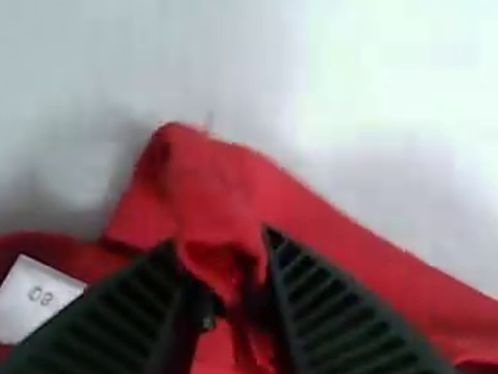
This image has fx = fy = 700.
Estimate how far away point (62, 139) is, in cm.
15.4
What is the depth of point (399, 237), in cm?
16.1
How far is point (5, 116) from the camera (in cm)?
15.3
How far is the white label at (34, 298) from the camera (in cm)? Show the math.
Real span ≈ 1.7 cm
Edge pixels: (6, 343), (53, 269)
Span in the image = √((53 - 6)² + (343 - 269)²) = 88 px
Distance from the camera = focal length · real span / span in the image = 700 · 1.7 / 88 = 13.5 cm
